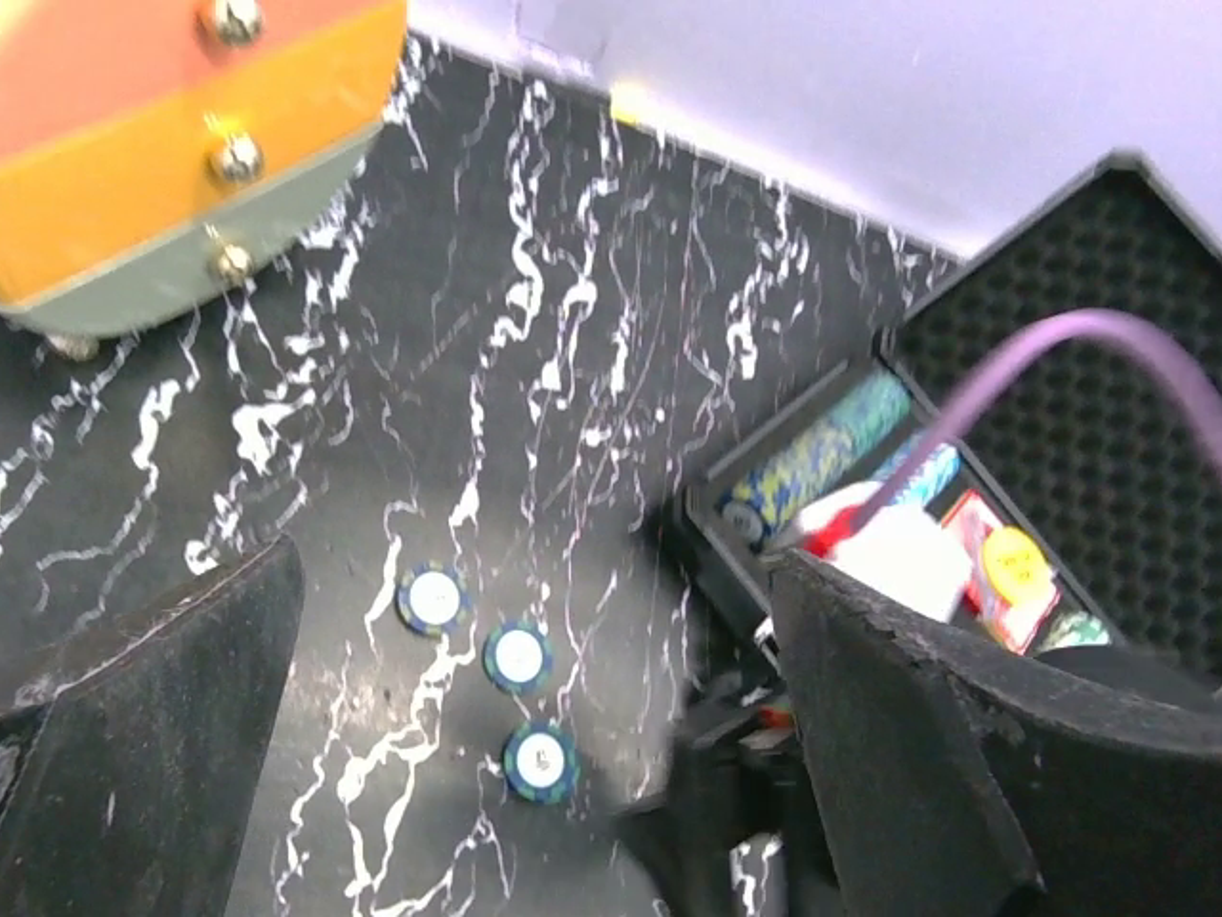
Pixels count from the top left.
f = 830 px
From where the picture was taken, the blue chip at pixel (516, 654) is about 463 mm away.
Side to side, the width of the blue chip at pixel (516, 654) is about 41 mm.
